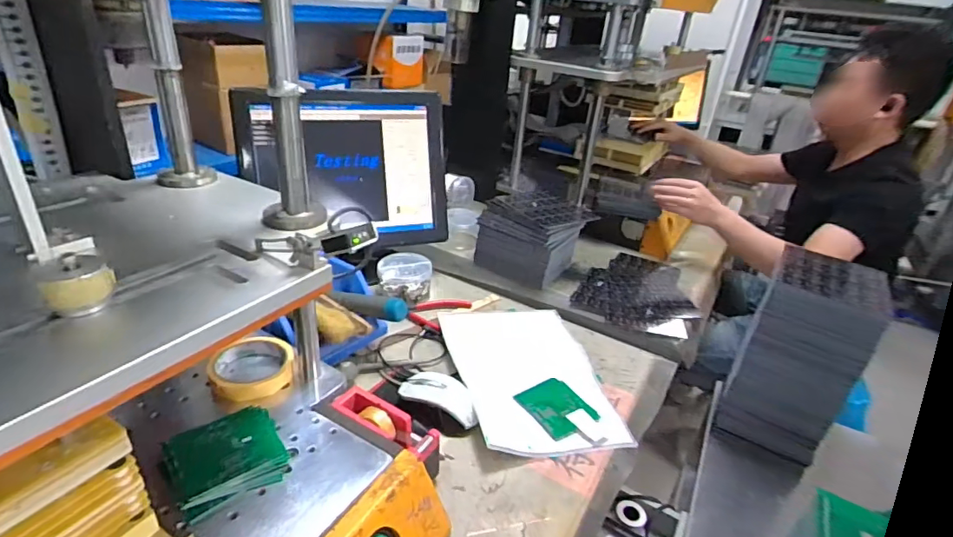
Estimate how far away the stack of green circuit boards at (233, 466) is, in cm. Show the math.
Endpoints: (169, 487), (279, 436)
Physical size ≈ 11.5 cm
Size in pixels = √((279 − 169)² + (487 − 436)²) = 121 px
Focal length ≈ 510 px
Distance = focal length × physical size ÷ size in pixels = 510 × 11.5 ÷ 121 = 48.5 cm
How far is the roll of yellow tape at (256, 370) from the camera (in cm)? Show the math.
Endpoints: (206, 370), (294, 370)
Physical size ≈ 10.4 cm
Size in pixels = 294 − 206 = 88 px
Distance = focal length × physical size ÷ size in pixels = 510 × 10.4 ÷ 88 = 60.3 cm
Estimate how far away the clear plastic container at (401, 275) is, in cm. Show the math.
Endpoints: (376, 273), (433, 273)
Physical size ≈ 10.1 cm
Size in pixels = 433 − 376 = 57 px
Distance = focal length × physical size ÷ size in pixels = 510 × 10.1 ÷ 57 = 90.4 cm
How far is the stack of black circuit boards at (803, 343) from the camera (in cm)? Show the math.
Endpoints: (849, 263), (758, 446)
Physical size ≈ 31.8 cm
Size in pixels = √((849 − 758)² + (446 − 263)²) = 204 px
Distance = focal length × physical size ÷ size in pixels = 510 × 31.8 ÷ 204 = 79.5 cm
